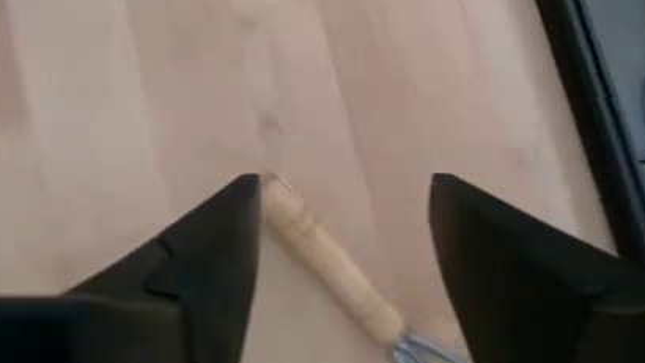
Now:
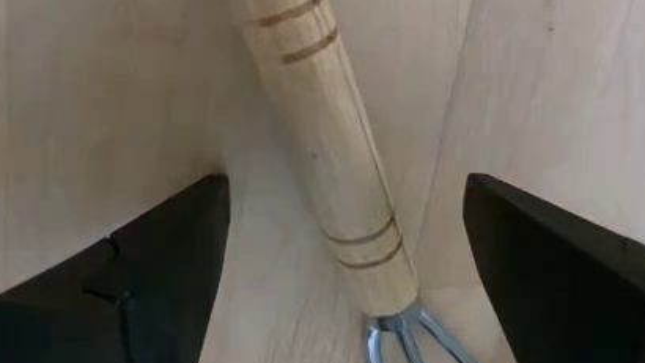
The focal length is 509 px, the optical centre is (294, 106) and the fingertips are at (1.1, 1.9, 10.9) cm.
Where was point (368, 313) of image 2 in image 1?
[381, 340]
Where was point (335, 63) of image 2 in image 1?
[326, 234]
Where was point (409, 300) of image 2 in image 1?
[400, 326]
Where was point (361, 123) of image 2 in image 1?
[344, 254]
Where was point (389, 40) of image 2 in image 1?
[341, 221]
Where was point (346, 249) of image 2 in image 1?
[356, 309]
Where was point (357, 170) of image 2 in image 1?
[349, 273]
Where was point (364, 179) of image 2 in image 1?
[357, 273]
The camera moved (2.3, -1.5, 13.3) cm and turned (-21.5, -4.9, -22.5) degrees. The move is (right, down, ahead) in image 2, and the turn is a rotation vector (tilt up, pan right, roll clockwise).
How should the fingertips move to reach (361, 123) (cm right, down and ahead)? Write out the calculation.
In image 1: (344, 254)
Lens distortion: small
Without the rotation = (344, 254) rotated by (21.5, 4.9, 22.5) degrees = (363, 80)
Shift in y = 80 − 123 = -43 px
Pixels from centre = 80 − 106 = -26 px
Depth = (focal length × move down − pixels from centre × move ahead) ÷ shift = (509 × (-1.5) − (-26) × 13.3) ÷ (-43) = (-763.5 − (-345.8)) ÷ (-43) = -417.7 ÷ (-43) = 9.7 cm
Right of the camera = (x − centre x) × depth ÷ focal length = (361 − 294) × 9.7 ÷ 509 = 1.3 cm
Down from the camera = (y − centre y) × depth ÷ focal length = (123 − 106) × 9.7 ÷ 509 = 0.3 cm
From the fingertips = (right, down, depth) − fingertips = (1.3, 0.3, 9.7) − (1.1, 1.9, 10.9) = (0.2, -1.6, -1.2) cm
Between the fingers? no
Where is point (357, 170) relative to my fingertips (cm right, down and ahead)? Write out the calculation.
In image 1: (349, 273)
Lens distortion: small
Without the rotation = (349, 273) rotated by (21.5, 4.9, 22.5) degrees = (360, 98)
Shift in y = 98 − 170 = -72 px
Pixels from centre = 98 − 106 = -8 px
Depth = (focal length × move down − pixels from centre × move ahead) ÷ shift = (509 × (-1.5) − (-8) × 13.3) ÷ (-72) = (-763.5 − (-106.4)) ÷ (-72) = -657.1 ÷ (-72) = 9.1 cm
Right of the camera = (x − centre x) × depth ÷ focal length = (357 − 294) × 9.1 ÷ 509 = 1.1 cm
Down from the camera = (y − centre y) × depth ÷ focal length = (170 − 106) × 9.1 ÷ 509 = 1.1 cm
From the fingertips = (right, down, depth) − fingertips = (1.1, 1.1, 9.1) − (1.1, 1.9, 10.9) = (0.0, -0.8, -1.8) cm
Between the fingers? maybe
